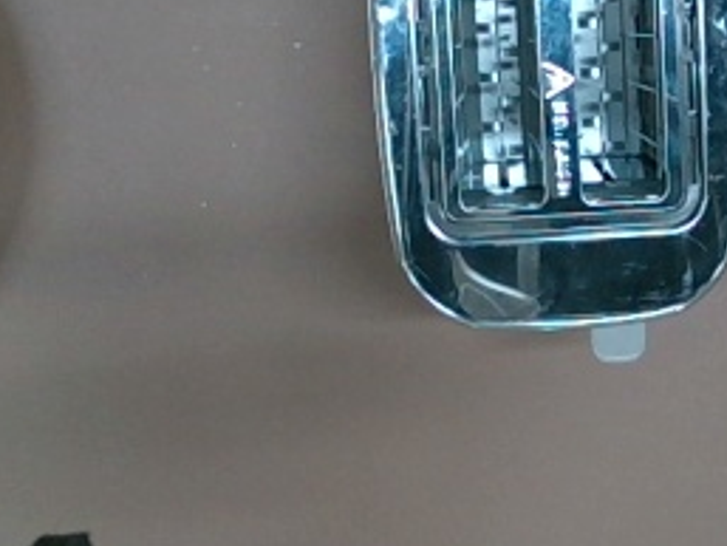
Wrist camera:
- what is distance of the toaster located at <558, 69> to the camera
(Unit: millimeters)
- Maybe 448 millimeters.
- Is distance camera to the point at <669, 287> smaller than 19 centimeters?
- no
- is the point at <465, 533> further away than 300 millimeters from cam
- yes
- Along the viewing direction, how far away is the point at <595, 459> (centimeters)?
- The depth is 67.4 centimeters.
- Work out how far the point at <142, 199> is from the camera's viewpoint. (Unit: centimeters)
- Approximately 67.1 centimeters.
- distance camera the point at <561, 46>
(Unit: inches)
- Approximately 17.6 inches.
